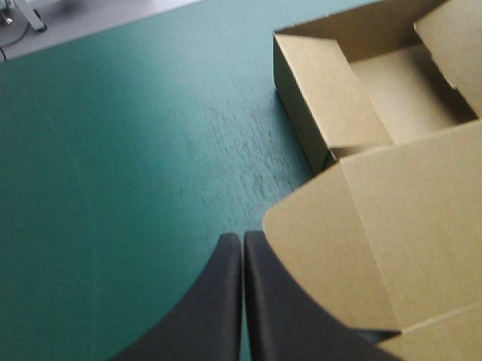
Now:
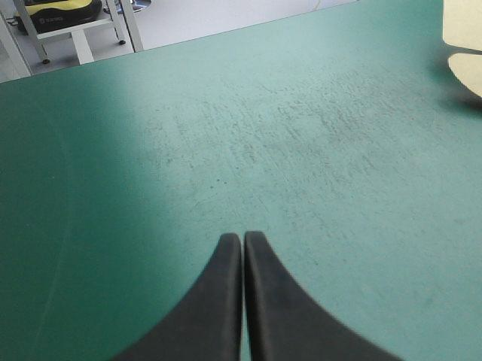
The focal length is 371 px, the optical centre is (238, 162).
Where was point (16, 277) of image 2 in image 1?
[62, 325]
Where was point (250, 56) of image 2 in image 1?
[259, 35]
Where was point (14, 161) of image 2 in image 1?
[31, 185]
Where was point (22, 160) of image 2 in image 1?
[38, 184]
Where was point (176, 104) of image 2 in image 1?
[183, 112]
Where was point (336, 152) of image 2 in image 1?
hidden
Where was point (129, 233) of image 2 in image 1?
[153, 282]
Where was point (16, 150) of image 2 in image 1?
[30, 170]
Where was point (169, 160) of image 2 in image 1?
[182, 192]
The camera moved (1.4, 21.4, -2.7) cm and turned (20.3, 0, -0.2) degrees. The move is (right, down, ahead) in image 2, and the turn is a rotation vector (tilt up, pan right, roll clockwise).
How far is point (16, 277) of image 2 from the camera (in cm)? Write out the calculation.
Same point in image 1: (62, 325)
Lens distortion: small
With the camera's turn undone = (62, 325) rotated by (-20.3, 0, 0.2) degrees = (13, 520)
Disparity in y = 520 − 277 = 243 px
Pixels from centre = 520 − 162 = 358 px
Depth = (focal length × move down − pixels from centre × move ahead) ÷ disparity = (371 × 21.4 − 358 × (-2.7)) ÷ 243 = (7939.4 − (-966.6)) ÷ 243 = 8906 ÷ 243 = 36.7 cm
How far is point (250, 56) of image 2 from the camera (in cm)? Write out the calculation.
Same point in image 1: (259, 35)
Lens distortion: small
With the camera's turn undone = (259, 35) rotated by (-20.3, 0, 0.2) degrees = (258, 171)
Disparity in y = 171 − 56 = 115 px
Pixels from centre = 171 − 162 = 9 px
Depth = (focal length × move down − pixels from centre × move ahead) ÷ disparity = (371 × 21.4 − 9 × (-2.7)) ÷ 115 = (7939.4 − (-24.3)) ÷ 115 = 7963.7 ÷ 115 = 69.2 cm
